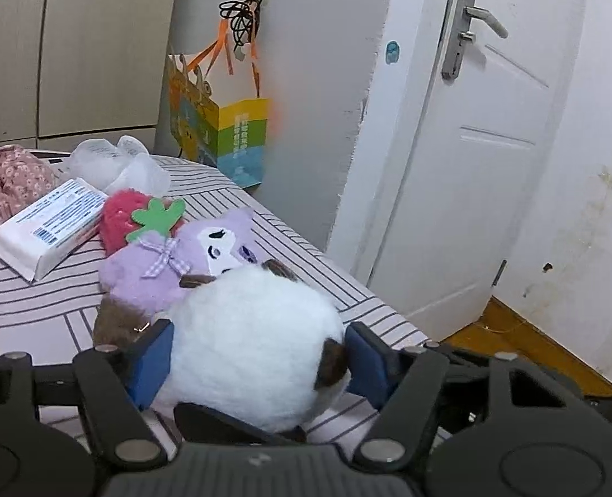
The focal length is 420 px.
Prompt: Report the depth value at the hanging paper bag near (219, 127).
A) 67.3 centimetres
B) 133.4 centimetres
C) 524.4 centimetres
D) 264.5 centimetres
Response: A) 67.3 centimetres

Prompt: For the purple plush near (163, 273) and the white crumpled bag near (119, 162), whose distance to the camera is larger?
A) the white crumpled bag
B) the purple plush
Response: A) the white crumpled bag

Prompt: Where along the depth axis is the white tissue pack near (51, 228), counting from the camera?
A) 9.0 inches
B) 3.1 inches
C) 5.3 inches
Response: A) 9.0 inches

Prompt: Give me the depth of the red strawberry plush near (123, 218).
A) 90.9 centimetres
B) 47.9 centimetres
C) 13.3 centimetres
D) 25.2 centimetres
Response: D) 25.2 centimetres

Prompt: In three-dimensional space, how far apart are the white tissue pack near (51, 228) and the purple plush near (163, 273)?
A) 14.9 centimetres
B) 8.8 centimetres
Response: B) 8.8 centimetres

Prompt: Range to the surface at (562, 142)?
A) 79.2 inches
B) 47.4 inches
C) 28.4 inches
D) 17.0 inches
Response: B) 47.4 inches

